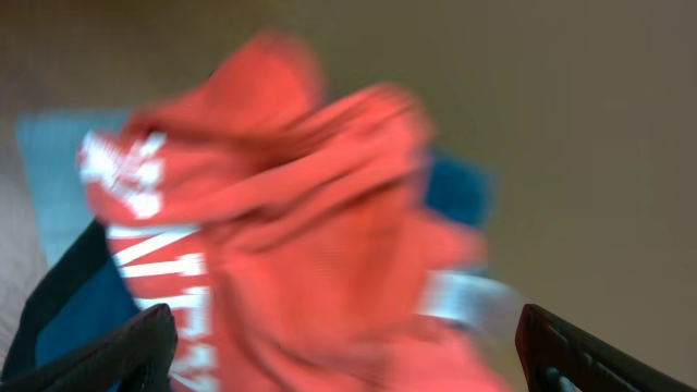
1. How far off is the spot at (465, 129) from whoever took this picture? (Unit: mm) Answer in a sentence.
In this image, the depth of the spot at (465, 129) is roughly 309 mm.
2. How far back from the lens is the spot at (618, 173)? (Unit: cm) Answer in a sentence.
Measured from the camera, the spot at (618, 173) is 29 cm away.
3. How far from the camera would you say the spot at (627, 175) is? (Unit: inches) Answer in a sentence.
The range from the camera to the spot at (627, 175) is 11 in.
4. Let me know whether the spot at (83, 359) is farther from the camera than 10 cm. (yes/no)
No
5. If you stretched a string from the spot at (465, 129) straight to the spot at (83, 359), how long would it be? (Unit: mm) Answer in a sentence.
The direct distance between the spot at (465, 129) and the spot at (83, 359) works out to 301 mm.
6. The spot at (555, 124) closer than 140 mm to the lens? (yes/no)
No
